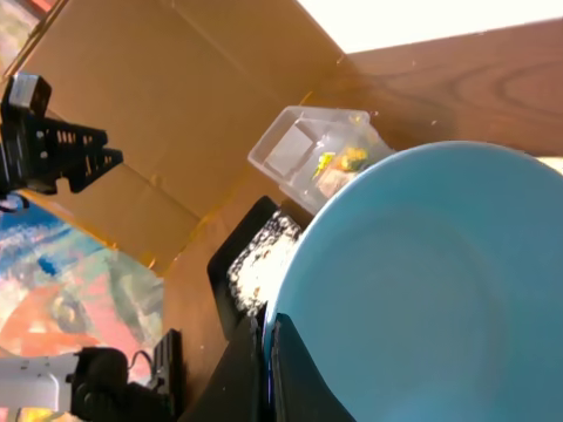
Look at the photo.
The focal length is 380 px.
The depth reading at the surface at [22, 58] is 847 millimetres.
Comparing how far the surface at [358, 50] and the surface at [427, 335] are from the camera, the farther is the surface at [358, 50].
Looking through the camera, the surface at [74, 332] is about 1090 millimetres away.
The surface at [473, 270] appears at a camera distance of 142 millimetres.
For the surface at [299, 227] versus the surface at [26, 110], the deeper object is the surface at [299, 227].
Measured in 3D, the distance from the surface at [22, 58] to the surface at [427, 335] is 1047 millimetres.
